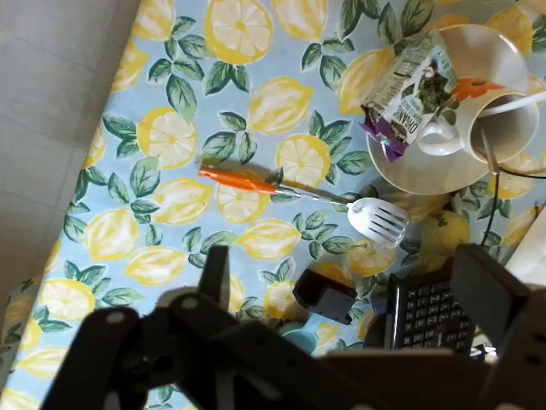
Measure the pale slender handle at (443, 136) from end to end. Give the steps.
Real size ≈ 4.2 cm
Edges: (431, 154), (451, 126)
Size in the image = sqrt((451 - 431)^2 + (154 - 126)^2) = 34 px
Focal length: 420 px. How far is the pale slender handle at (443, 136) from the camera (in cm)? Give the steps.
Depth = focal length * real size / size in the image = 420 * 4.2 / 34 = 51.9 cm
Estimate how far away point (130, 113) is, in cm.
49.9
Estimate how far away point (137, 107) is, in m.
0.498
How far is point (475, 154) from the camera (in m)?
0.485
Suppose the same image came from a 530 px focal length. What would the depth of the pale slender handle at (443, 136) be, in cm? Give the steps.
Depth = focal length * real size / size in the image = 530 * 4.2 / 34 = 65.5 cm
